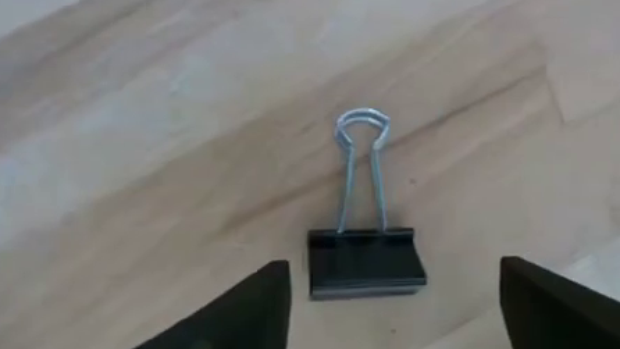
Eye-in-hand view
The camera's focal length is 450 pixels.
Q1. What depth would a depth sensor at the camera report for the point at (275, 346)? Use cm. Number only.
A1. 9.1

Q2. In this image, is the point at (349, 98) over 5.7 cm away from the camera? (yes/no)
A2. yes

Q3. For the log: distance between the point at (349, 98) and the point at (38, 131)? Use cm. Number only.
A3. 8.5

